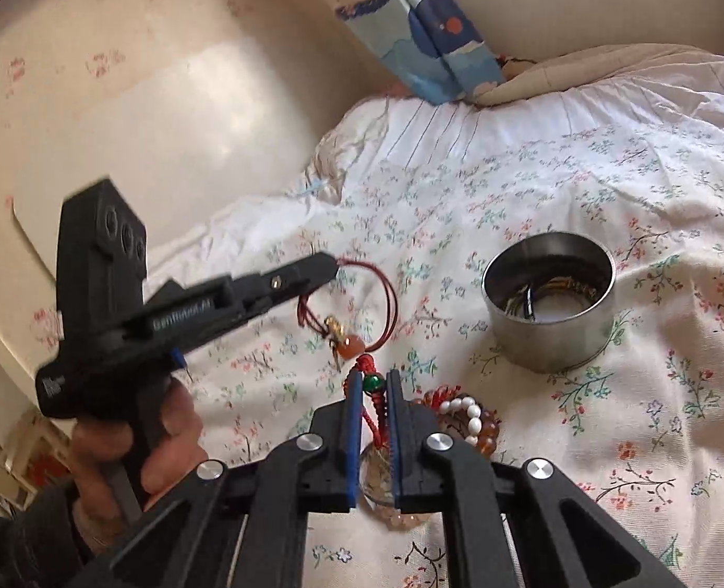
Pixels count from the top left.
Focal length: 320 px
(1) Which has more distance from the camera: point (196, 472) or point (484, 159)? Answer in a sentence.
Solution: Of the pair point (484, 159) and point (196, 472), the one farther out is point (484, 159).
(2) Which has more distance from the camera: point (263, 120) or point (508, 114)? Answer in a sentence.
Solution: Of the pair point (508, 114) and point (263, 120), the one farther out is point (263, 120).
(3) Which has more distance from the camera: point (351, 435) or point (400, 526)? Answer in a sentence.
Solution: Of the pair point (400, 526) and point (351, 435), the one farther out is point (400, 526).
(4) Can you estimate how far point (196, 472) is from point (508, 114)? Tell me briefly.
Solution: The estimated distance from point (196, 472) to point (508, 114) is 853 mm.
(5) Tell me the distance from the camera to point (319, 451). Answer in a sentence.
Solution: The estimated depth of point (319, 451) from the camera is 75 mm.
